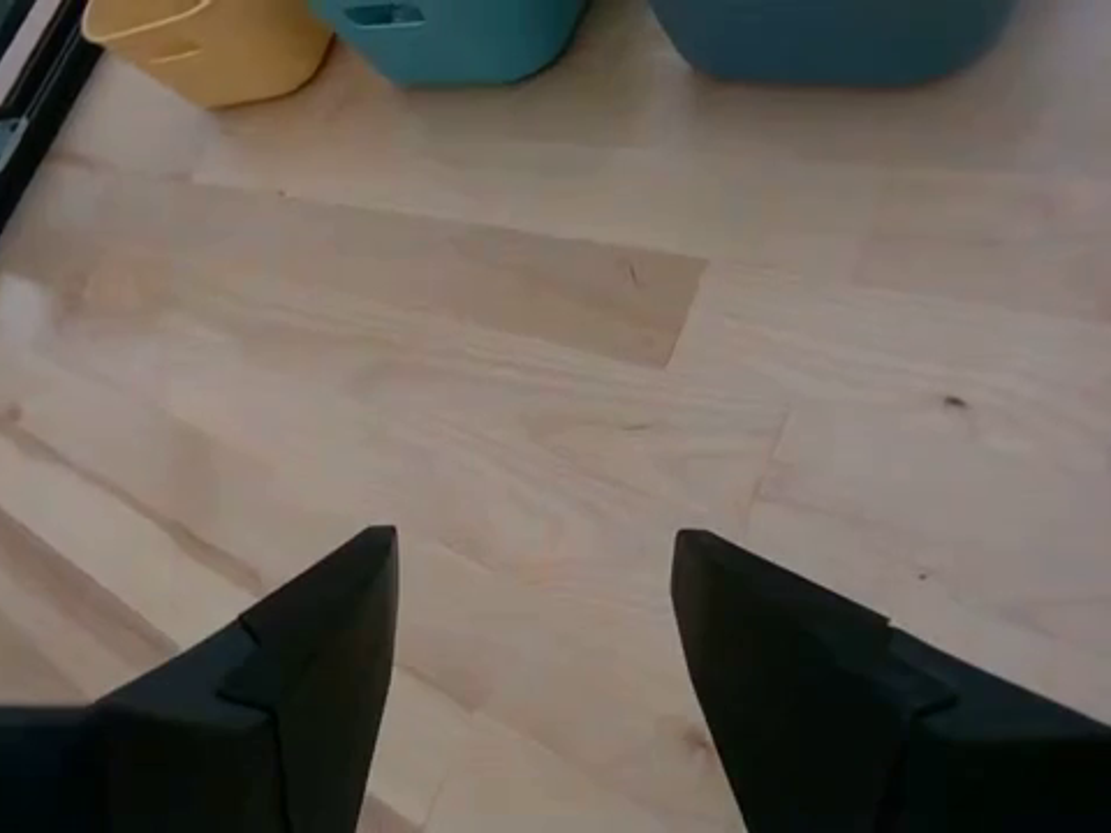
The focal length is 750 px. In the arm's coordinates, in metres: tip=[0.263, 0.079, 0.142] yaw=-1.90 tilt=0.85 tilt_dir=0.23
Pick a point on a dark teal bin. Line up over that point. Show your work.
Dark teal bin: at (785, 42)
Spot straight below the gripper: (752, 621)
Offset right in the image ≈ 0.038 m
Offset up in the image ≈ 0.199 m
Image right, in the arm's axes = (cos(yaw), sin(yaw)) = (cos(-1.90), sin(-1.90)) = (-0.323, -0.946)
Image up, in the arm's axes = (-sin(yaw), cos(yaw)) = (0.946, -0.323)
Move = offset right · image right + offset up · image up = 0.038 · (-0.323, -0.946) + 0.199 · (0.946, -0.323) = (0.176, -0.100) m
Goal = tip + move = (0.263, 0.079) + (0.176, -0.100) = (0.439, -0.021) m
Distance to move = √(0.176² + (-0.100)²) = 0.202 m
Lined up already (within 0.02 m)? 0.202 ≥ 0.02, so no
